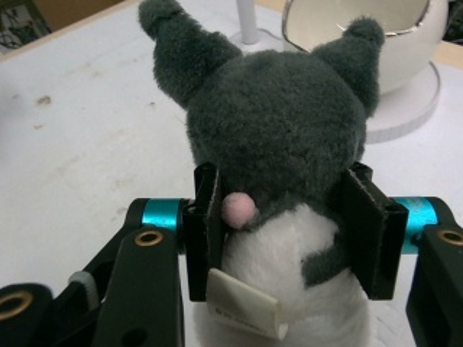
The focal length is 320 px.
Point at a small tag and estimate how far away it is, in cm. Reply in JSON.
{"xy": [243, 308], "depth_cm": 7.0}
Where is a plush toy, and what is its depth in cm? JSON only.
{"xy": [279, 106], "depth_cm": 7.4}
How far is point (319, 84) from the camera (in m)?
0.077
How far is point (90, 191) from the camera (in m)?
0.282
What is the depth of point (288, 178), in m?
0.077
